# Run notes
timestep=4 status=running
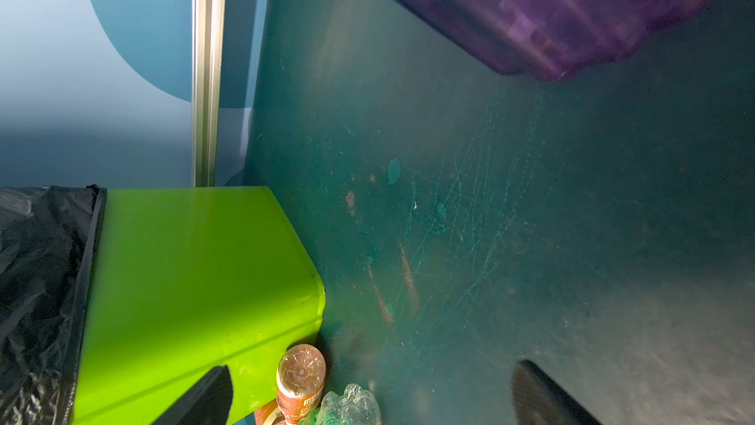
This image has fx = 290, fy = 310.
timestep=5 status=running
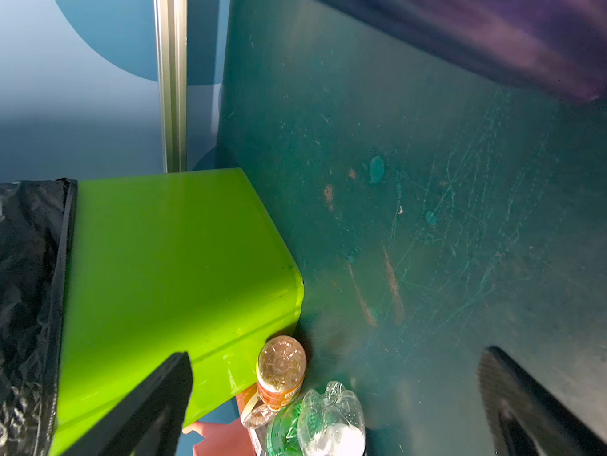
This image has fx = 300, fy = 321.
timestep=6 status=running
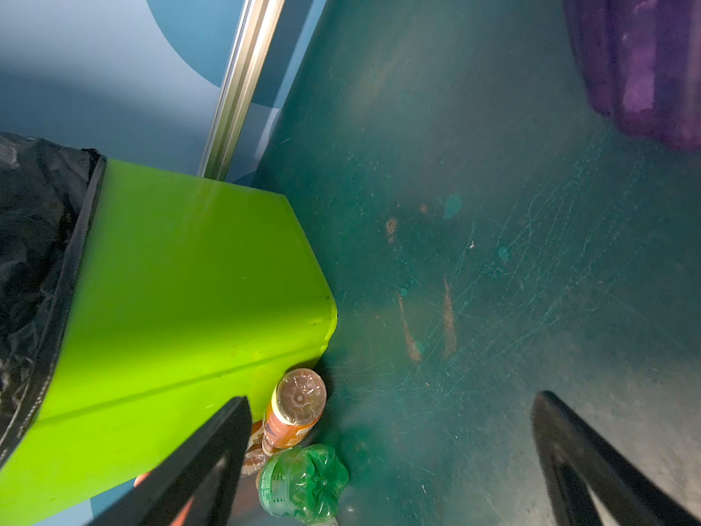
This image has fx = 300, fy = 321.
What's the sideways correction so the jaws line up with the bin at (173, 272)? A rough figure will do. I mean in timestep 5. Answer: 150 mm to the left, approximately.
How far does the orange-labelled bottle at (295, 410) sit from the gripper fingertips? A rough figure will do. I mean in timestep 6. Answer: 257 mm from the fingertips.
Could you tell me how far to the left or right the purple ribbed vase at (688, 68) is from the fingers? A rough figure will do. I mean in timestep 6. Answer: About 95 mm to the right.
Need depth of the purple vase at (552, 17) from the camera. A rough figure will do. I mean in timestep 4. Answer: Maybe 88 mm.
